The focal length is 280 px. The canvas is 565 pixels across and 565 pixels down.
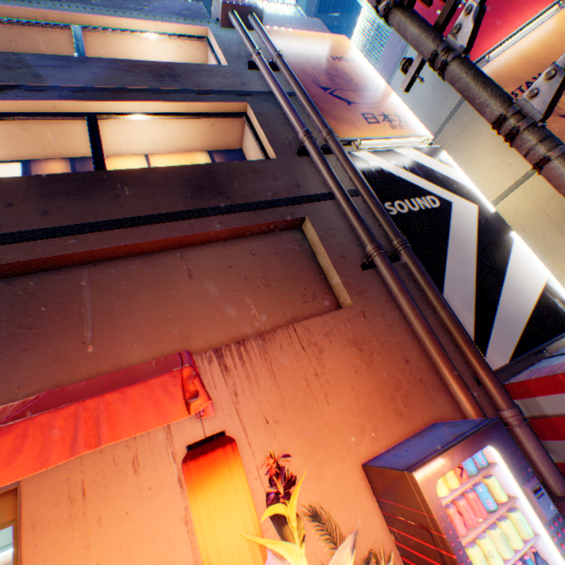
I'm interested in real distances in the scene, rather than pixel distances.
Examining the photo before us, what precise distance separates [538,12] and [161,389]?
1249cm

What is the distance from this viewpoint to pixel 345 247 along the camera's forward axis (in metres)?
4.44

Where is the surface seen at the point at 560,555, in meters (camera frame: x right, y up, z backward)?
(2.17, -2.13, -2.21)

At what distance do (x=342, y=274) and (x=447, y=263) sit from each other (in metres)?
1.78

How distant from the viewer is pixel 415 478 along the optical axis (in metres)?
2.23

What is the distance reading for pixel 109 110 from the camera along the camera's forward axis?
16.1 ft

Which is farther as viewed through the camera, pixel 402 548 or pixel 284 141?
pixel 284 141

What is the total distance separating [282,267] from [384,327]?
5.58ft

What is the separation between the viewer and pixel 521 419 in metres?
3.28

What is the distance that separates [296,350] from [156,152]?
5126mm

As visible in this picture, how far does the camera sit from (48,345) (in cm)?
312

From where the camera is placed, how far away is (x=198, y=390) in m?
2.09

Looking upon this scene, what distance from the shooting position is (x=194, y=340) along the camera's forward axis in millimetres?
3506

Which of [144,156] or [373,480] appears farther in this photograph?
[144,156]

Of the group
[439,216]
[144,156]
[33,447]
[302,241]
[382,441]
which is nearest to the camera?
[33,447]

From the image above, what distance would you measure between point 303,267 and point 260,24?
6.52 m

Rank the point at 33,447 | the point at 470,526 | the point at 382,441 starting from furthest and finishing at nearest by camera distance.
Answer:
the point at 382,441 > the point at 470,526 > the point at 33,447

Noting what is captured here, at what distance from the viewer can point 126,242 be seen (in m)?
3.62

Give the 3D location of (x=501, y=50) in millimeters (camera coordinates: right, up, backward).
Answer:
(6155, 6502, -7926)

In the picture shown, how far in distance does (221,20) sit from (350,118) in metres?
4.21

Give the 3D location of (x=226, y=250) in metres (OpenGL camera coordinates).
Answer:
(-0.84, 0.48, -4.25)

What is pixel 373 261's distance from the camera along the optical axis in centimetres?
411
